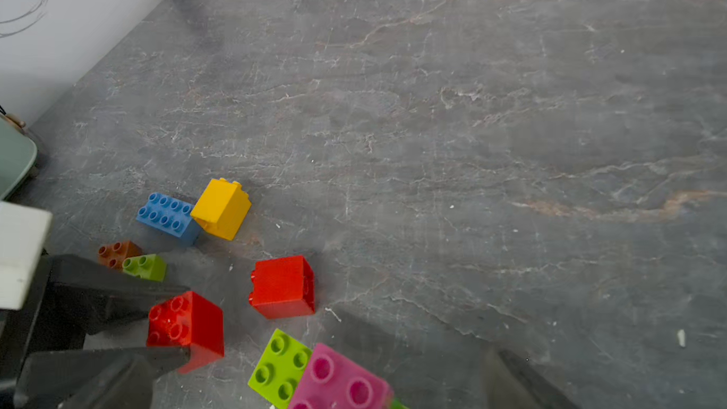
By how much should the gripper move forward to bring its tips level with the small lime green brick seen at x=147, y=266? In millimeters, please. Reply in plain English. The gripper's remaining advance to be level with the small lime green brick seen at x=147, y=266 is 180 millimeters.
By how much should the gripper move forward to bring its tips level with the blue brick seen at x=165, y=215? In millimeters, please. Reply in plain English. The gripper's remaining advance to be level with the blue brick seen at x=165, y=215 is 218 millimeters.
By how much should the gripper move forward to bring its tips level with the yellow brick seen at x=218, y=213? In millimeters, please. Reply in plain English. The gripper's remaining advance to be level with the yellow brick seen at x=218, y=213 is 199 millimeters.
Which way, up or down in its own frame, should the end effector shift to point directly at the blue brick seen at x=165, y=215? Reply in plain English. In gripper coordinates, the vertical direction toward the blue brick seen at x=165, y=215 is down.
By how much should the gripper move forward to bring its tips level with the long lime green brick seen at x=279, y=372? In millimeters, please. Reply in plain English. The gripper's remaining advance to be level with the long lime green brick seen at x=279, y=372 is 67 millimeters.
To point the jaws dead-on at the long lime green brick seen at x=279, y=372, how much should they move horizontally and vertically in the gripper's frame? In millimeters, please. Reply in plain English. The sideways and vertical offset from the gripper's axis to the long lime green brick seen at x=279, y=372 is 22 millimeters to the left and 96 millimeters down.
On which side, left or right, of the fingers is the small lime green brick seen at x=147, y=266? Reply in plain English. Relative to the end effector, the small lime green brick seen at x=147, y=266 falls on the left.
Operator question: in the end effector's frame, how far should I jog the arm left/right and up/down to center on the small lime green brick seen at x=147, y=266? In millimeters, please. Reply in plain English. In the tool frame, pointing the fingers straight at the small lime green brick seen at x=147, y=266 calls for a shift of 150 millimeters to the left and 125 millimeters down.
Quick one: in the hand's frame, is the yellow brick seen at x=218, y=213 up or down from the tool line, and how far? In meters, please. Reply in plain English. The gripper's vertical error to the yellow brick seen at x=218, y=213, expressed in its own frame, is 0.085 meters down.
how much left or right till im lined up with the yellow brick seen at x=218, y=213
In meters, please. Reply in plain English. The horizontal offset in the image from the tool tip to the yellow brick seen at x=218, y=213 is 0.088 meters to the left.
